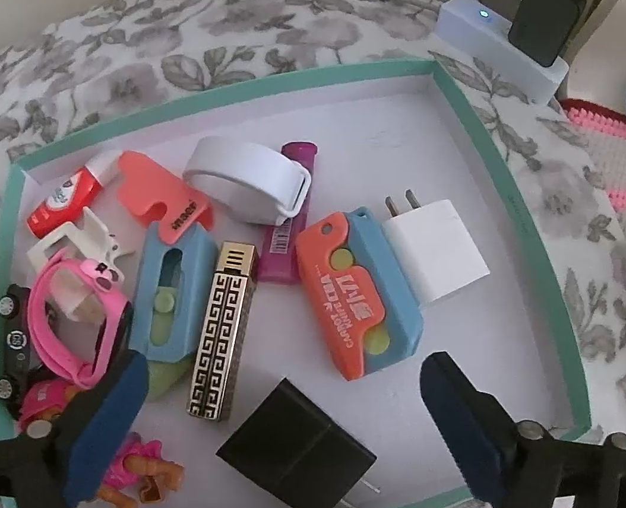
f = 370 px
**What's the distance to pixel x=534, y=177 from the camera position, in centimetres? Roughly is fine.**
around 20 centimetres

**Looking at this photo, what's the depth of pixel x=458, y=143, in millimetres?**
around 208 millimetres

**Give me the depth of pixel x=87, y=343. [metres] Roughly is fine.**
around 0.16 metres

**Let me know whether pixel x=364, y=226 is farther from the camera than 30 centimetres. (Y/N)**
N

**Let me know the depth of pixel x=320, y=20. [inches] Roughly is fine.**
around 10 inches

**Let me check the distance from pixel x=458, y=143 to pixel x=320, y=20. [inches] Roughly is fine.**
around 6 inches

